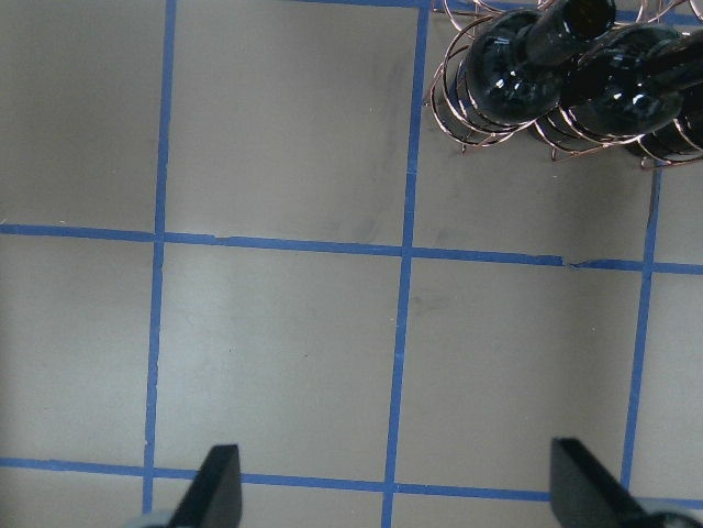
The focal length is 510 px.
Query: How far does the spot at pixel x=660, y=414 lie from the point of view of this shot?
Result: The spot at pixel x=660, y=414 has a depth from the camera of 51.0 centimeters.
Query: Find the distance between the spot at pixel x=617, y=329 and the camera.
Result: The z-distance from the camera to the spot at pixel x=617, y=329 is 50.5 centimeters.
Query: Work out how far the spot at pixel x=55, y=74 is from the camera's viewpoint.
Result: The spot at pixel x=55, y=74 appears at a camera distance of 49.1 centimeters.
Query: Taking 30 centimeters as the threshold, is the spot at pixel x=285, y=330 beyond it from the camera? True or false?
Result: True
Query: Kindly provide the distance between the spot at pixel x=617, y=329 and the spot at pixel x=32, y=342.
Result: Measured point to point, the spot at pixel x=617, y=329 and the spot at pixel x=32, y=342 are 58.7 centimeters apart.
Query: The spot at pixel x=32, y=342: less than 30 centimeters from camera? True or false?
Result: False
